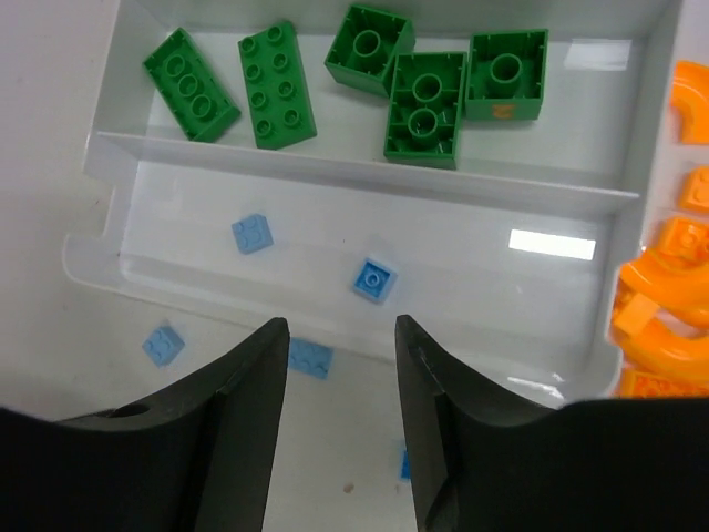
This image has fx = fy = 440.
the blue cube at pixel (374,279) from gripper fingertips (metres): 0.060
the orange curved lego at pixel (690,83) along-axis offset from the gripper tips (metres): 0.092
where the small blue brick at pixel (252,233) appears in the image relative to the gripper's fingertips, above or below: above
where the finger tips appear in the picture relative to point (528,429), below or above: above
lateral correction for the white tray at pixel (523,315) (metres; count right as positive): +0.079
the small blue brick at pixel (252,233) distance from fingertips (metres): 0.095
